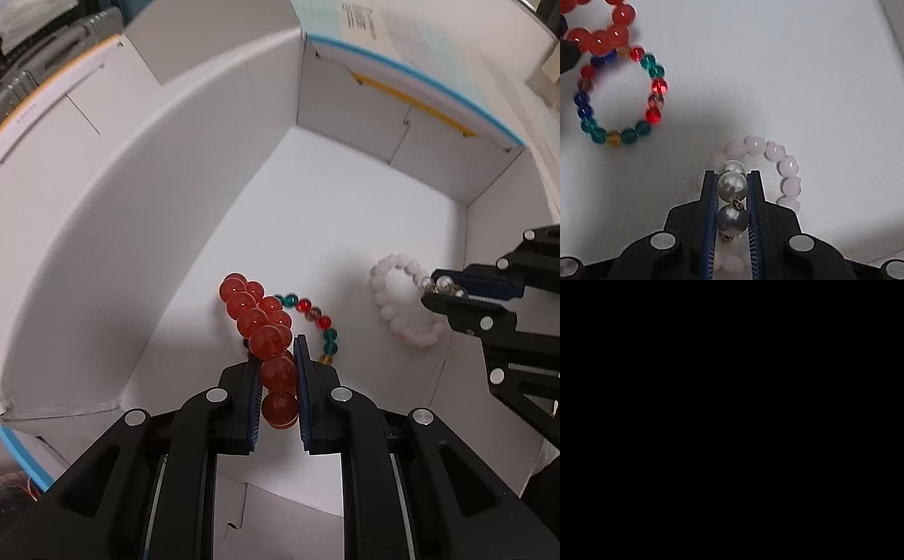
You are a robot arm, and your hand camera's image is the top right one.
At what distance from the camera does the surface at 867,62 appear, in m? Its depth is about 0.213 m.
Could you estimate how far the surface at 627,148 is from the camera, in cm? The surface at 627,148 sits about 18.1 cm away.
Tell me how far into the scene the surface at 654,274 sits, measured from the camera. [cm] Around 6.8 cm.
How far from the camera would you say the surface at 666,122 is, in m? It's about 0.188 m away.
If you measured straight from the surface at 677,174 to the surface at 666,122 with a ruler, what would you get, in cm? Straight line: 3.2 cm.
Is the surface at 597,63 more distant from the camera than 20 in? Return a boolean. False
